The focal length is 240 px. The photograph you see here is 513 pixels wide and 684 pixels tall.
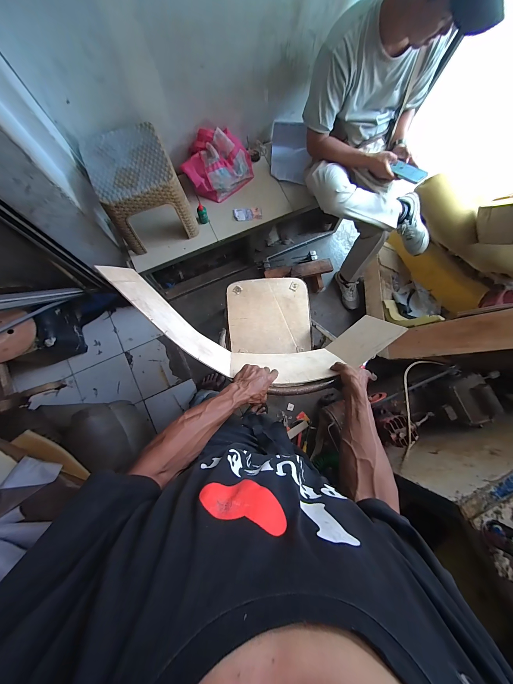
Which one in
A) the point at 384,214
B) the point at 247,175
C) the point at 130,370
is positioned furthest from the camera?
the point at 130,370

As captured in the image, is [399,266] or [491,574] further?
[399,266]

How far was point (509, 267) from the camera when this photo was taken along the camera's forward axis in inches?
44.20

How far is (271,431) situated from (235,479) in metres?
0.310

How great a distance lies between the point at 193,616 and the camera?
15.5 cm

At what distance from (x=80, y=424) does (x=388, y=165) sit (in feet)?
4.864

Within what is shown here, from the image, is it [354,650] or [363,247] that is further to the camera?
[363,247]

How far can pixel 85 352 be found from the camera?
129.8 cm

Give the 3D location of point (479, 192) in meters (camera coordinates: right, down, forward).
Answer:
(1.231, -0.824, 1.343)

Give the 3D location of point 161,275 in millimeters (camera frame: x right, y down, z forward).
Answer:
(-502, -352, 1284)

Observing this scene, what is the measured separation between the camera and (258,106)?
3.430ft

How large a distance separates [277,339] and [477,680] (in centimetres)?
89.5

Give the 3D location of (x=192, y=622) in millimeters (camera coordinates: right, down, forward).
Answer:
(-40, 176, 153)

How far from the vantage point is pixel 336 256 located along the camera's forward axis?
1.530m

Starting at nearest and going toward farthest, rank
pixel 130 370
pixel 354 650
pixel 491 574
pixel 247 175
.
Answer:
pixel 354 650 → pixel 491 574 → pixel 247 175 → pixel 130 370

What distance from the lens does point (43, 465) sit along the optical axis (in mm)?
735

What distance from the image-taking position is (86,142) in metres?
0.856

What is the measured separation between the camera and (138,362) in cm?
134.0

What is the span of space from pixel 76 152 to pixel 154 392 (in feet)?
3.472

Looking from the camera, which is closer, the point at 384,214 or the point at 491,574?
the point at 491,574

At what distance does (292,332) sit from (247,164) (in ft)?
2.604

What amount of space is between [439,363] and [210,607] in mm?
1220

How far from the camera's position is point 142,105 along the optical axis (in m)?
0.876
